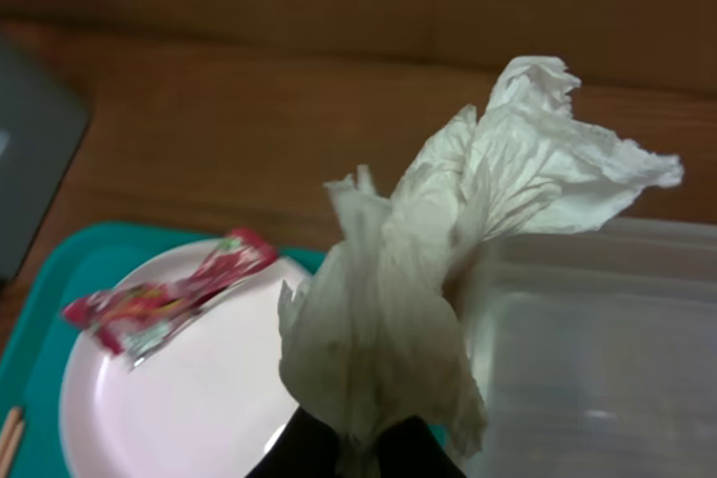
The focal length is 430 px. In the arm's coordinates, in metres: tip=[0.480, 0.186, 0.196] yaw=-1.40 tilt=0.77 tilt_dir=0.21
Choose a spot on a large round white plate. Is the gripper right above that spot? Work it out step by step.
Large round white plate: pixel (181, 417)
Spot straight below the gripper: (355, 395)
Offset right in the picture ≈ -0.124 m
Offset up in the picture ≈ -0.018 m
Picture right, in the arm's axes = (cos(yaw), sin(yaw)) = (cos(-1.40), sin(-1.40)) = (0.170, -0.985)
Picture up, in the arm's axes = (-sin(yaw), cos(yaw)) = (0.985, 0.170)
Move = offset right × picture right + offset up × picture up = -0.124 × (0.170, -0.985) + (-0.018) × (0.985, 0.170) = (-0.039, 0.119) m
Target = tip + move = (0.480, 0.186) + (-0.039, 0.119) = (0.441, 0.305) m
Distance to move = √((-0.039)² + 0.119²) = 0.125 m
Lined up (within 0.02 m)? 0.125 ≥ 0.02, so no
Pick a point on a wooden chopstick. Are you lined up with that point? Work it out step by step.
Wooden chopstick: pixel (7, 444)
Spot straight below the gripper: (355, 395)
Offset right in the picture ≈ -0.240 m
Offset up in the picture ≈ -0.037 m
Picture right, in the arm's axes = (cos(yaw), sin(yaw)) = (cos(-1.40), sin(-1.40)) = (0.170, -0.985)
Picture up, in the arm's axes = (-sin(yaw), cos(yaw)) = (0.985, 0.170)
Move = offset right × picture right + offset up × picture up = -0.240 × (0.170, -0.985) + (-0.037) × (0.985, 0.170) = (-0.077, 0.230) m
Target = tip + move = (0.480, 0.186) + (-0.077, 0.230) = (0.403, 0.416) m
Distance to move = √((-0.077)² + 0.230²) = 0.243 m
Lined up (within 0.02 m)? 0.243 ≥ 0.02, so no
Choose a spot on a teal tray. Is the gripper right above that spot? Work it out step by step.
Teal tray: pixel (104, 251)
Spot straight below the gripper: (355, 395)
Offset right in the picture ≈ -0.206 m
Offset up in the picture ≈ 0.099 m
Picture right, in the arm's axes = (cos(yaw), sin(yaw)) = (cos(-1.40), sin(-1.40)) = (0.170, -0.985)
Picture up, in the arm's axes = (-sin(yaw), cos(yaw)) = (0.985, 0.170)
Move = offset right × picture right + offset up × picture up = -0.206 × (0.170, -0.985) + 0.099 × (0.985, 0.170) = (0.062, 0.220) m
Target = tip + move = (0.480, 0.186) + (0.062, 0.220) = (0.542, 0.406) m
Distance to move = √(0.062² + 0.220²) = 0.229 m
Lined up (within 0.02 m)? 0.229 ≥ 0.02, so no
